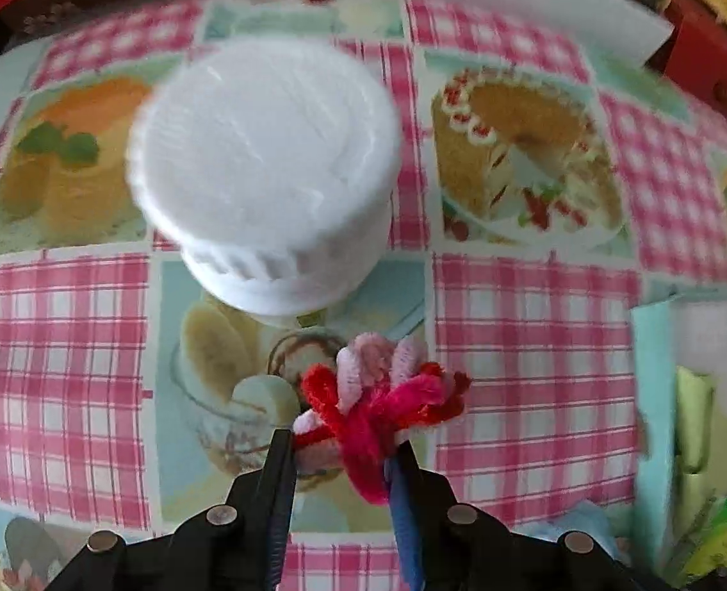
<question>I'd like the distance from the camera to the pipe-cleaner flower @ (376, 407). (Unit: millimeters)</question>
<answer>97 millimeters</answer>
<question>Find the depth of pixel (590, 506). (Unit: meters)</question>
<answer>0.146 meters</answer>
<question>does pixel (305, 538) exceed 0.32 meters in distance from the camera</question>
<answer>No</answer>
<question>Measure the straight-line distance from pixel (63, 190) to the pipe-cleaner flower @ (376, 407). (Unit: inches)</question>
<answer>7.3 inches</answer>
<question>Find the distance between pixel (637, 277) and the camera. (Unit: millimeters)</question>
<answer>177 millimeters</answer>
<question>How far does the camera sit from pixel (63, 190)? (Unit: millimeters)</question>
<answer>152 millimeters</answer>
